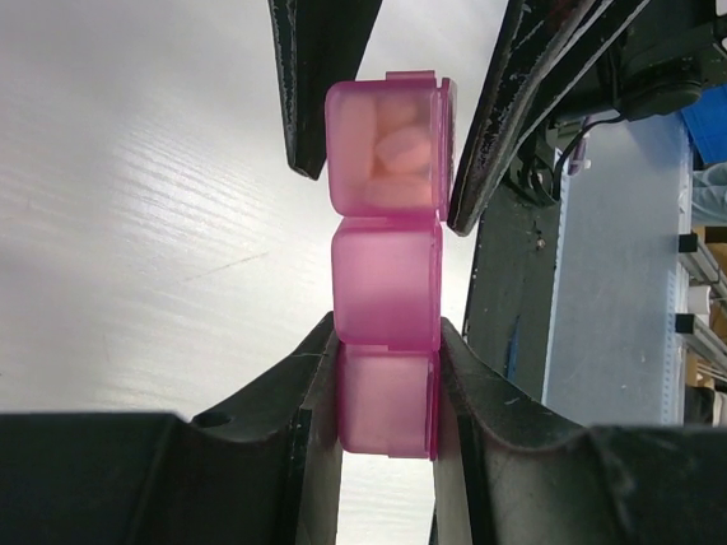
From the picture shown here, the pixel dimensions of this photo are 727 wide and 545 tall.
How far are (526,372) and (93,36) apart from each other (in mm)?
350

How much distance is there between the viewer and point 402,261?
0.100 m

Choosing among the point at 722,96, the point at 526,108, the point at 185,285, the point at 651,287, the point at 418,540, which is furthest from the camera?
the point at 722,96

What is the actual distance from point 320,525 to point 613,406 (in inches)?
20.55

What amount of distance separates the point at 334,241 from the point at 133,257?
0.396 ft

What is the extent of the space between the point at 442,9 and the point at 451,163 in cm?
28.0

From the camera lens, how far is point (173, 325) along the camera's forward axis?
7.96 inches

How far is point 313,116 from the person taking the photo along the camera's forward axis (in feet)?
0.407

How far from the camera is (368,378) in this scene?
4.28 inches

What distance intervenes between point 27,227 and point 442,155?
14.6 centimetres

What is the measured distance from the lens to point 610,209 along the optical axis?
53.7 cm

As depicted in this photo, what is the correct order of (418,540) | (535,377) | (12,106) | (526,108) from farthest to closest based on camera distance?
(535,377) → (418,540) → (12,106) → (526,108)

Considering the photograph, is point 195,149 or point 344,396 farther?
point 195,149

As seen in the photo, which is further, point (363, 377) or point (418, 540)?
point (418, 540)

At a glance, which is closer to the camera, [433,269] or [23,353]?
[433,269]

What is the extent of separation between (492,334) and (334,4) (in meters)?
0.290

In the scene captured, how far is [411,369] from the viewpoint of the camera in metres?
0.107

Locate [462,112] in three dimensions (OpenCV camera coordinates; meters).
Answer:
(0.071, -0.114, 0.350)

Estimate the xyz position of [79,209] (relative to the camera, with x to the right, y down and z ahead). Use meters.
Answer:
(-0.101, -0.022, 0.179)

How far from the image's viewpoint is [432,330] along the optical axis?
104 mm

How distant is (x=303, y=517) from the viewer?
0.070 metres

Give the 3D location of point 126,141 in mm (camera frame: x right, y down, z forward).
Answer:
(-90, -50, 191)

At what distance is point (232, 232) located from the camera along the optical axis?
22.1 centimetres
